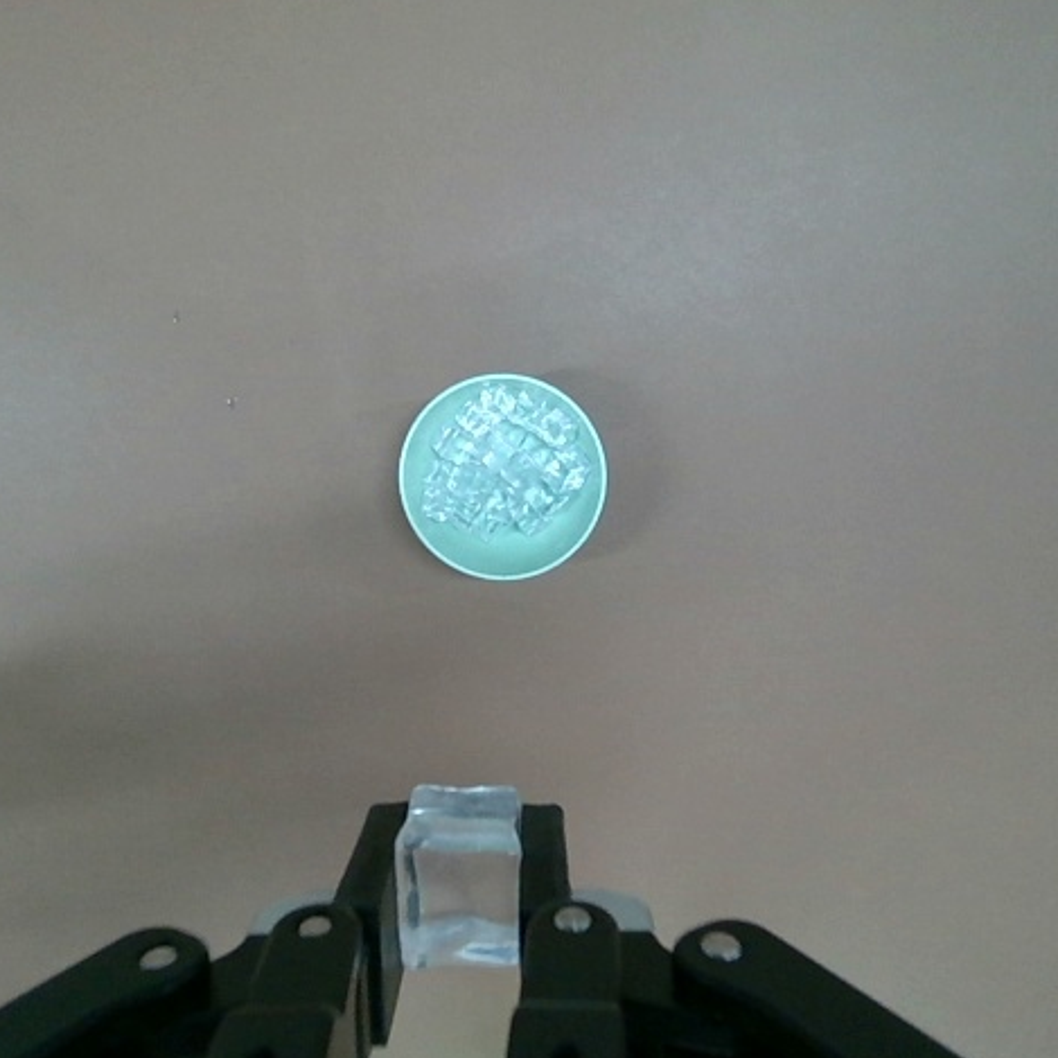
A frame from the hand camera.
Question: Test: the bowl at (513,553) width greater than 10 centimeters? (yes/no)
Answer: yes

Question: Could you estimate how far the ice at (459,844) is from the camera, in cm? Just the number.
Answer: 14.8

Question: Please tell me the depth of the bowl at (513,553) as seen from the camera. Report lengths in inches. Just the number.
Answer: 23.3

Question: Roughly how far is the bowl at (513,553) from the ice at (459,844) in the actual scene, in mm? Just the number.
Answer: 444

